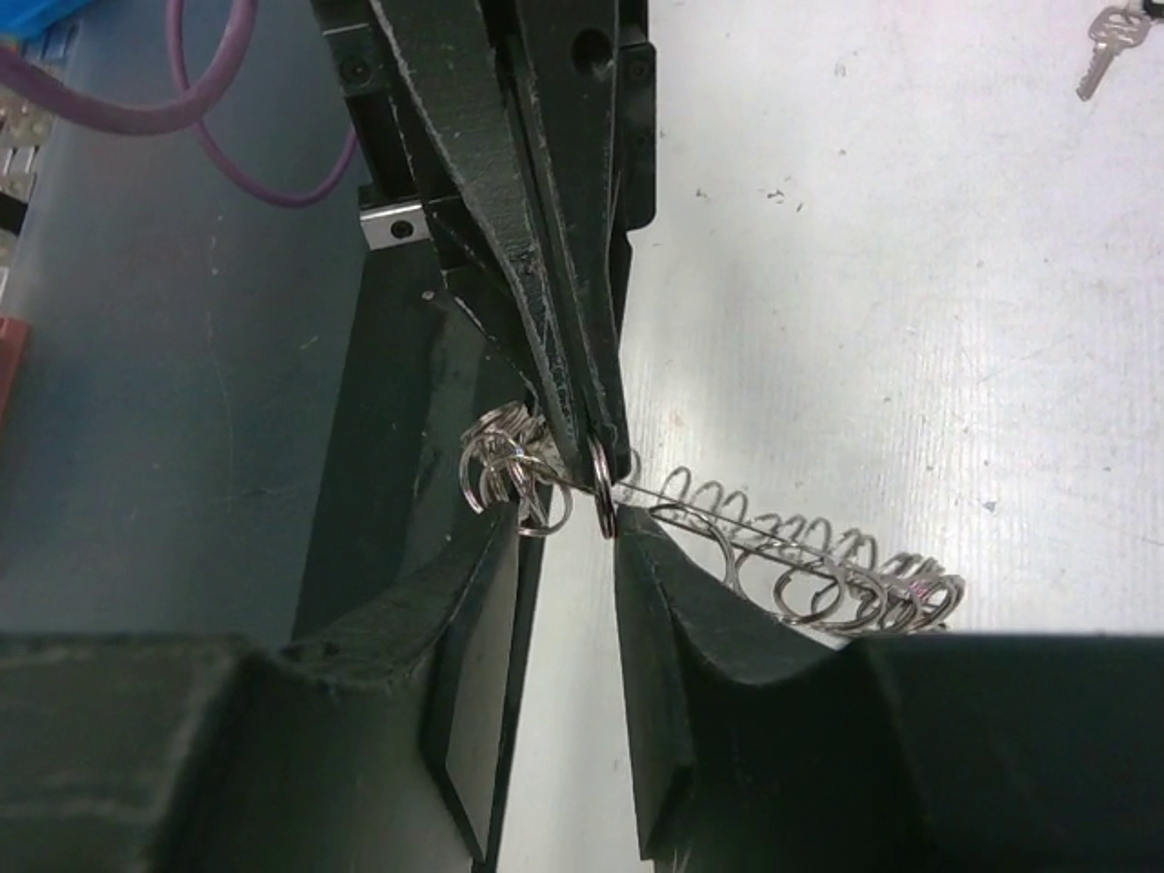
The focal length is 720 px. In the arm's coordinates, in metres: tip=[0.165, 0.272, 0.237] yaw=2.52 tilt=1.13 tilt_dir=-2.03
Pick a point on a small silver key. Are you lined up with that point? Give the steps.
Small silver key: at (1121, 31)
Spot straight below the gripper: (714, 573)
Gap right in the picture ≈ 0.217 m
Gap up in the picture ≈ 0.270 m
Picture right, in the arm's axes = (cos(yaw), sin(yaw)) = (cos(2.52), sin(2.52)) = (-0.813, 0.582)
Picture up, in the arm's axes = (-sin(yaw), cos(yaw)) = (-0.582, -0.813)
Move = gap right × picture right + gap up × picture up = 0.217 × (-0.813, 0.582) + 0.270 × (-0.582, -0.813) = (-0.334, -0.093) m
Target = tip + move = (0.165, 0.272) + (-0.334, -0.093) = (-0.169, 0.179) m
Distance to move = √((-0.334)² + (-0.093)²) = 0.347 m
Lined up (within 0.02 m)? 0.347 ≥ 0.02, so no
